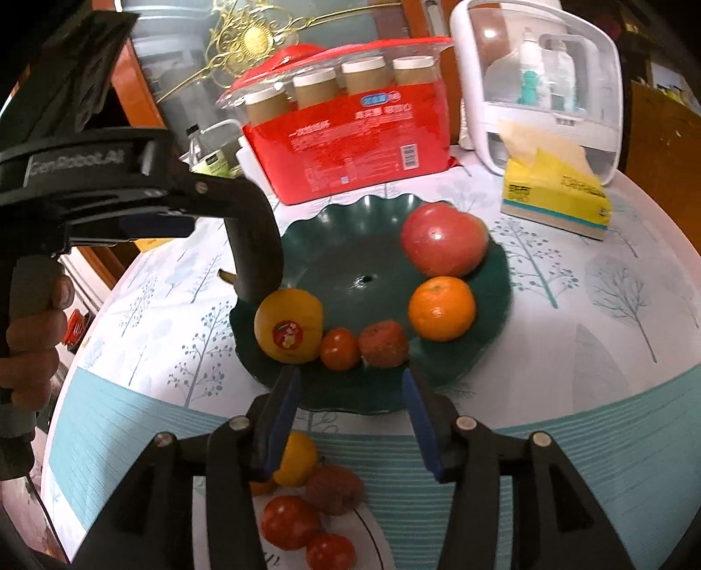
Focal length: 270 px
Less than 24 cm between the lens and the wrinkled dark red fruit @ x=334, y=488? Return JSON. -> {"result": true}
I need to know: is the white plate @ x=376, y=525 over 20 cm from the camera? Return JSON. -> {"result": false}
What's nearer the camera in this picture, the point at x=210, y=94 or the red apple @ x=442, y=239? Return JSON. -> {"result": "red apple @ x=442, y=239"}
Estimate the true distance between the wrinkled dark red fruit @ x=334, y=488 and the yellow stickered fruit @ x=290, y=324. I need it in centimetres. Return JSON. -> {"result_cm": 10.3}
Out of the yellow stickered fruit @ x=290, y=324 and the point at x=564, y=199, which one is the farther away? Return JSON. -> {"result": "point at x=564, y=199"}
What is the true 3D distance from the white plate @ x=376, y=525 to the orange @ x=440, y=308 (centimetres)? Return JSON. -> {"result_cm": 14.1}
